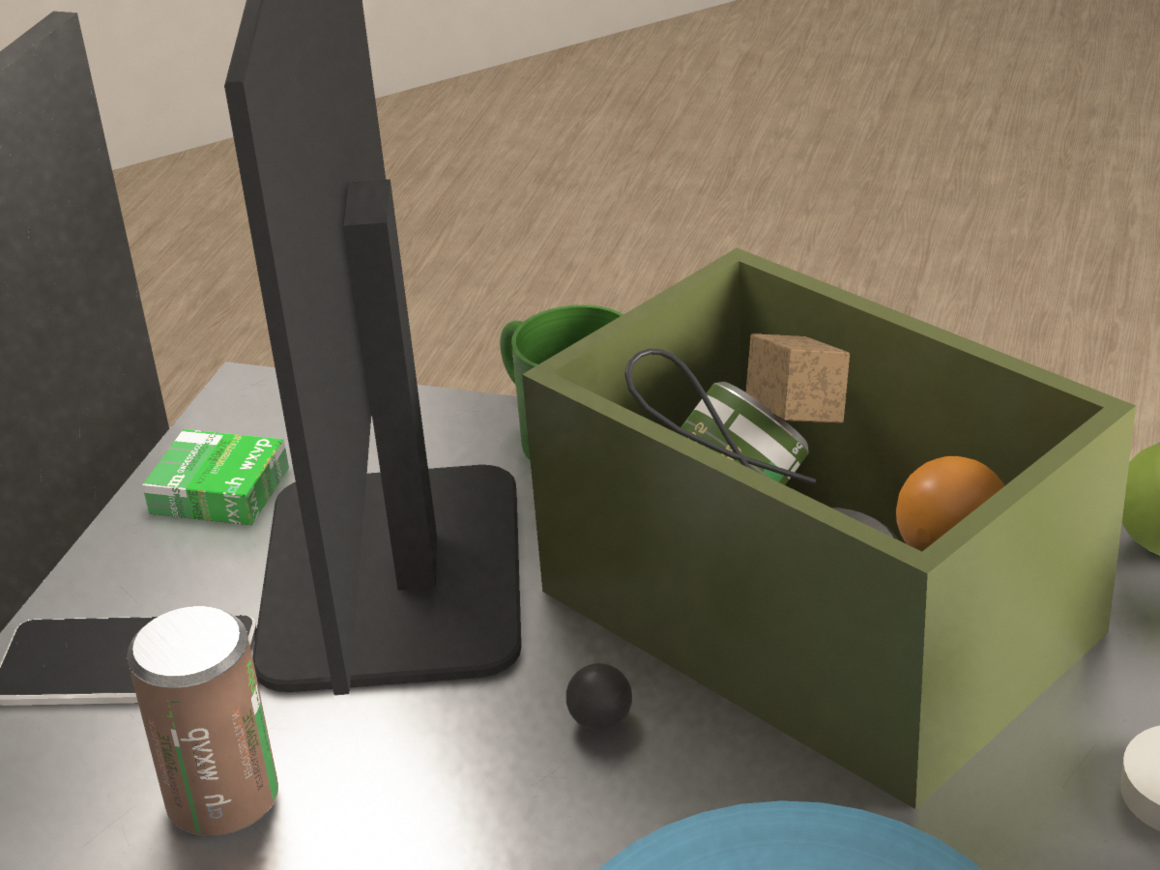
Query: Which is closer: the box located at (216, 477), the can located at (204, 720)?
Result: can
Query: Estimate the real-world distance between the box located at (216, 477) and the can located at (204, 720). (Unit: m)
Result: 0.33
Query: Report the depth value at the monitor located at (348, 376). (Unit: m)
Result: 1.09
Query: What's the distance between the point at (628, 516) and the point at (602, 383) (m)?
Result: 0.10
